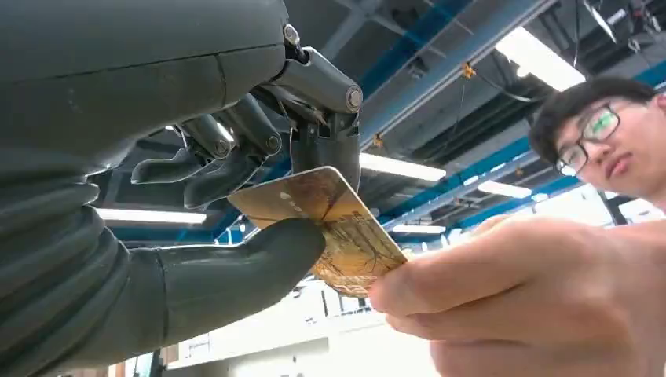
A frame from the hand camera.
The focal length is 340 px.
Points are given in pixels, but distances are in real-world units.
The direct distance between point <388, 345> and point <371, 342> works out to 2.0 centimeters.
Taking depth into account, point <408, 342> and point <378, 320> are 4.4 centimeters apart.
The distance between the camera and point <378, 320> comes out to 38.4 centimeters.
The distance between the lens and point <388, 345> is 38.1 centimeters.
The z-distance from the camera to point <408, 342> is 38.9 centimeters.
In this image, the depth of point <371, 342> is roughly 37.6 centimeters.
